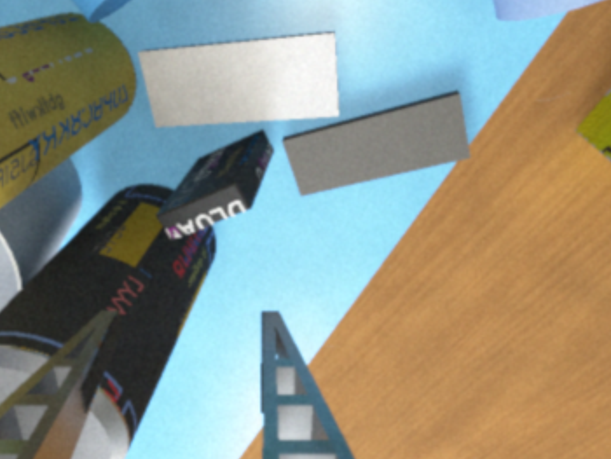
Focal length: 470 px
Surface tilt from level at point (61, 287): 90 degrees
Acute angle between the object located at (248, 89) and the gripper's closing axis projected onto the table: 7 degrees
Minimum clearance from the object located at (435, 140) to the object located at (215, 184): 0.6 centimeters
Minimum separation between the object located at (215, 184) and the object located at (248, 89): 0.6 centimeters
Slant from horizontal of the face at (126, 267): 90 degrees
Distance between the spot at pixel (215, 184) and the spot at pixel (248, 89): 5.2 centimeters
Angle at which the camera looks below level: 58 degrees
